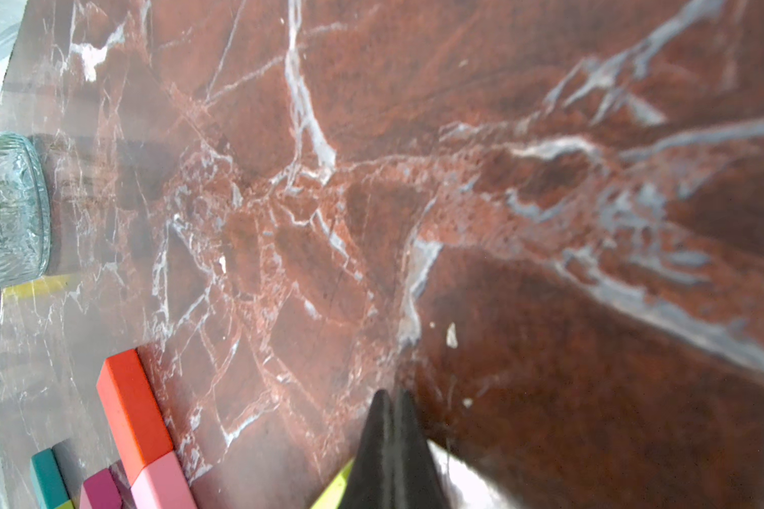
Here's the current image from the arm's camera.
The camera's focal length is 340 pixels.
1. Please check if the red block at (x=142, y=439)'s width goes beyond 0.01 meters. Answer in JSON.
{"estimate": true}
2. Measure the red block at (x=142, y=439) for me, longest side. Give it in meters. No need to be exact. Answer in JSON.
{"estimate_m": 0.06}
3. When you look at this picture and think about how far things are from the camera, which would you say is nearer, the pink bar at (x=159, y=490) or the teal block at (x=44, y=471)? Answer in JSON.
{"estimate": "pink bar"}
